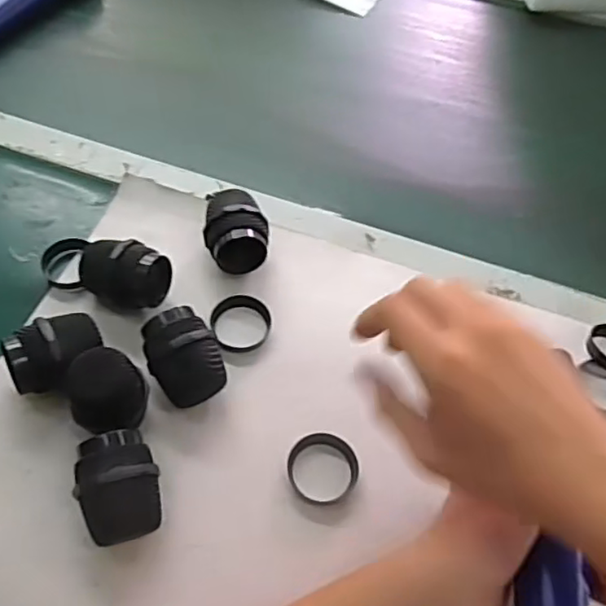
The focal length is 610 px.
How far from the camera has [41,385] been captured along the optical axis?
386 mm

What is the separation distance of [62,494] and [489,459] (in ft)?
0.83

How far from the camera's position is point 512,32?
0.72 m

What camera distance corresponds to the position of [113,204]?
1.623 feet

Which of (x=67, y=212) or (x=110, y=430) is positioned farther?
(x=67, y=212)

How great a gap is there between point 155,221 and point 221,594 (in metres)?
0.28

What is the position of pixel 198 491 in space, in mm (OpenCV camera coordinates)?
(-66, 117, 375)

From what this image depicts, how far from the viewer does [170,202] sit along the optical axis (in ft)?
1.64

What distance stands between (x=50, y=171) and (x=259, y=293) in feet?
0.73

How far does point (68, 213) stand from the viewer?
1.612 ft

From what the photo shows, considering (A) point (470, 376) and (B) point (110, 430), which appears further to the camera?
(B) point (110, 430)

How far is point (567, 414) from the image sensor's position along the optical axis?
265 mm

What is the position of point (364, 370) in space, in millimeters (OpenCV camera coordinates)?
(32, 37, 336)

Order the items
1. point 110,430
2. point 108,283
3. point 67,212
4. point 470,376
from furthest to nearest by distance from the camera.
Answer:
point 67,212, point 108,283, point 110,430, point 470,376

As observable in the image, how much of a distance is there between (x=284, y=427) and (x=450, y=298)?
6.38 inches

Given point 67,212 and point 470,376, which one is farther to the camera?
point 67,212

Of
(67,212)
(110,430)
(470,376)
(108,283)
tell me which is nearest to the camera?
(470,376)

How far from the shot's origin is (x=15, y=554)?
1.127ft

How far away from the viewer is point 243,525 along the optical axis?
1.213 ft

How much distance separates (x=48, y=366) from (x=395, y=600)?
24.4cm

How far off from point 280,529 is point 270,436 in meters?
0.06

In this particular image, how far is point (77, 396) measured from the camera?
14.25 inches

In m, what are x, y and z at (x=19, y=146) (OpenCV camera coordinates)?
(-0.256, -0.141, 0.532)
